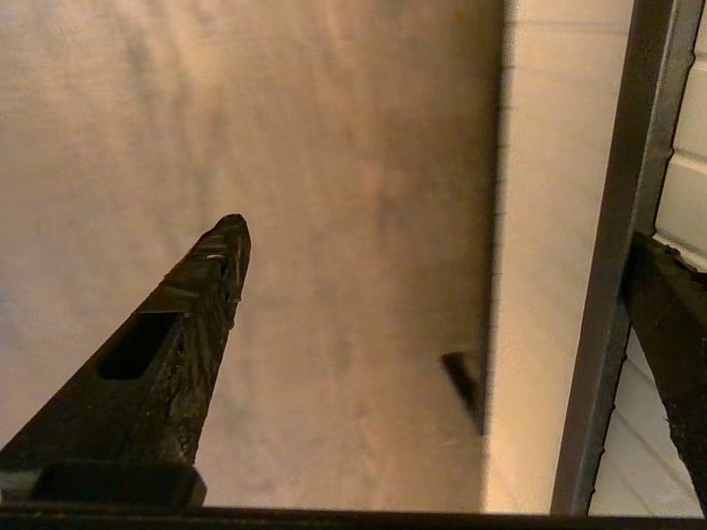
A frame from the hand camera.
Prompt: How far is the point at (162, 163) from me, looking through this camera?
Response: 340 millimetres

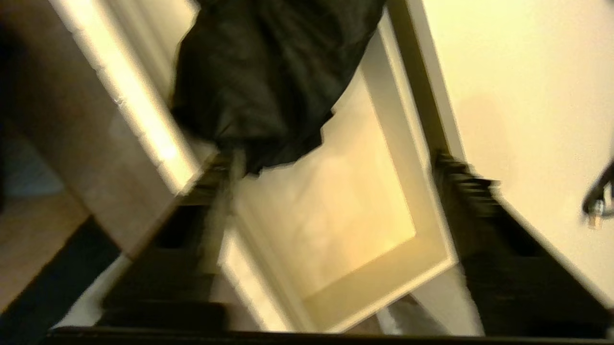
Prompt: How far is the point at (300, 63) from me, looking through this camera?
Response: 239 millimetres

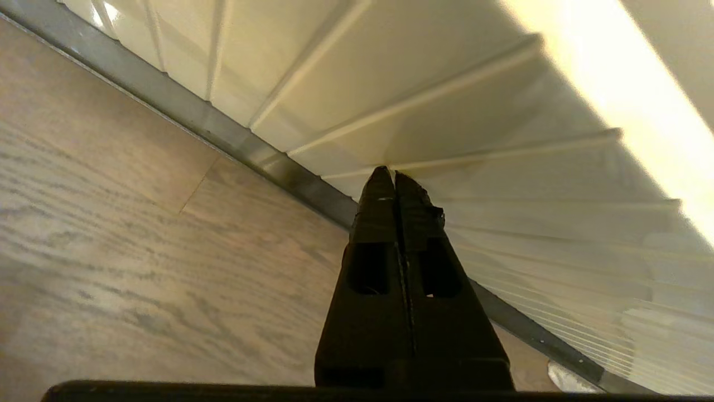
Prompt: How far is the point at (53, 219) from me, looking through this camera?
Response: 363 millimetres

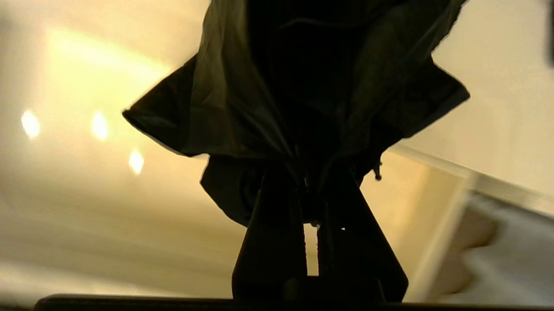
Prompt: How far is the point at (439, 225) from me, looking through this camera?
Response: 374 millimetres

